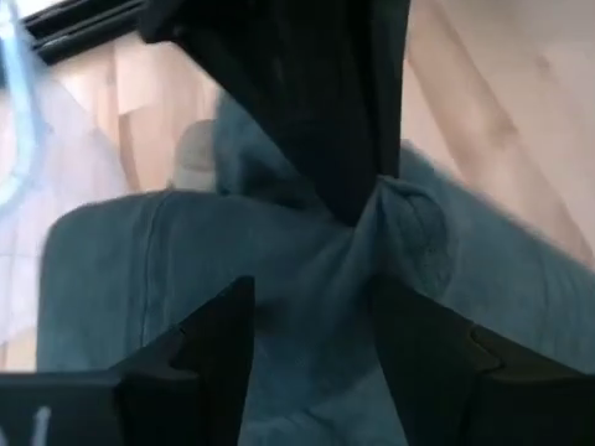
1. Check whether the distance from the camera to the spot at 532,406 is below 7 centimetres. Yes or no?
yes
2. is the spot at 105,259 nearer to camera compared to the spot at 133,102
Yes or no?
yes
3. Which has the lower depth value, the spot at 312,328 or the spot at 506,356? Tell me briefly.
That would be the spot at 506,356.
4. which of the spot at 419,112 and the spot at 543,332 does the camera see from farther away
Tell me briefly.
That would be the spot at 419,112.
